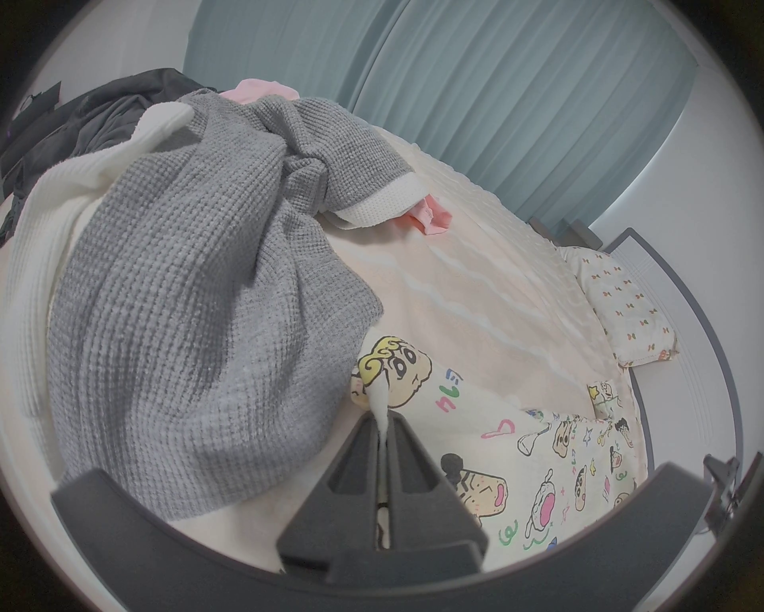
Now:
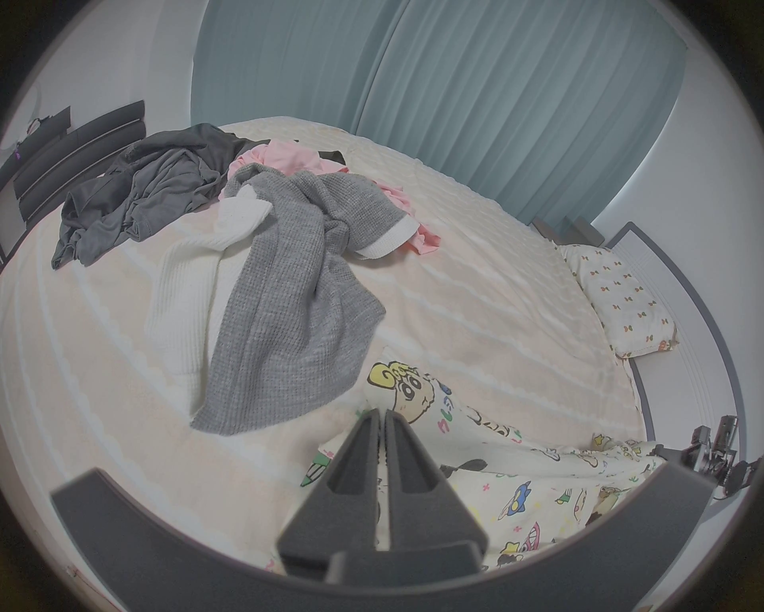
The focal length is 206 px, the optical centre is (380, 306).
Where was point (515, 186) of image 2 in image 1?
[514, 183]
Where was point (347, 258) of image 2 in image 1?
[321, 222]
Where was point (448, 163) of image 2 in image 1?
[446, 153]
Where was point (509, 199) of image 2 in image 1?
[507, 196]
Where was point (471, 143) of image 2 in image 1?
[471, 135]
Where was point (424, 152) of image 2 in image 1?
[421, 140]
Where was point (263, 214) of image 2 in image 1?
[171, 120]
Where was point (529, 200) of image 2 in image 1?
[527, 199]
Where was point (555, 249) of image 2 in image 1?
[555, 250]
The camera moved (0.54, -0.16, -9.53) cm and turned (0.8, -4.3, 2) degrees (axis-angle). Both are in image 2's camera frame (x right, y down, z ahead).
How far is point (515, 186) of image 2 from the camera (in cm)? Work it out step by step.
In image 1: (514, 183)
Lens distortion: too large to triangulate
Depth ≈ 103.8 cm
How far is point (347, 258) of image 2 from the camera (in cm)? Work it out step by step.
In image 1: (321, 222)
Lens distortion: small
Without the rotation = (321, 222) rotated by (-0.8, 4.3, -2) degrees = (335, 229)
Shift in y = 229 - 258 = -29 px
Pixels from centre = 229 - 306 = -77 px
Depth = (focal length * move down - pixels from centre * move ahead) / shift = (206 * (-0.16) - (-77) * (-9.53)) / (-29) = (-32.96 - 733.81) / (-29) = -766.77 / (-29) = 26.4 cm
